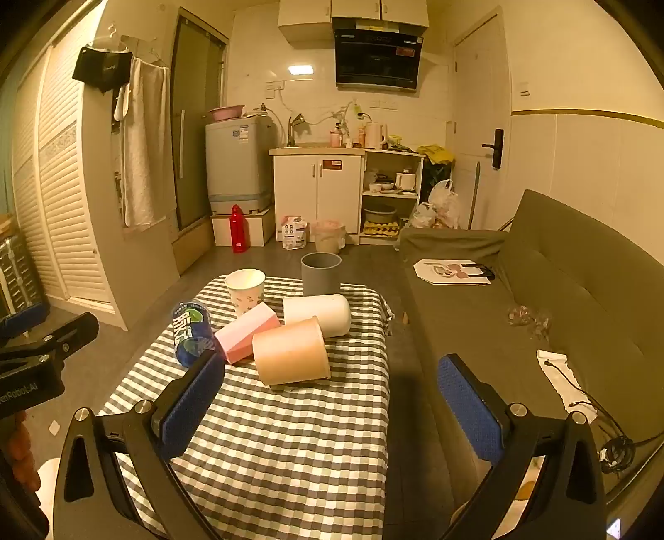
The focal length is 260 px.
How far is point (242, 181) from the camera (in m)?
1.819
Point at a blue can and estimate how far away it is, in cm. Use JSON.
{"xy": [192, 330], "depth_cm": 31.5}
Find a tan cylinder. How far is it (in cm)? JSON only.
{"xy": [291, 353], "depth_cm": 29.3}
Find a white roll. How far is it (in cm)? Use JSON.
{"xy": [330, 308], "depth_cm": 38.6}
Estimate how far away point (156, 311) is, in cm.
122.2
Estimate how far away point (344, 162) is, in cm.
181.6
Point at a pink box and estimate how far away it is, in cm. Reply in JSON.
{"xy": [236, 336], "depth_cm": 34.3}
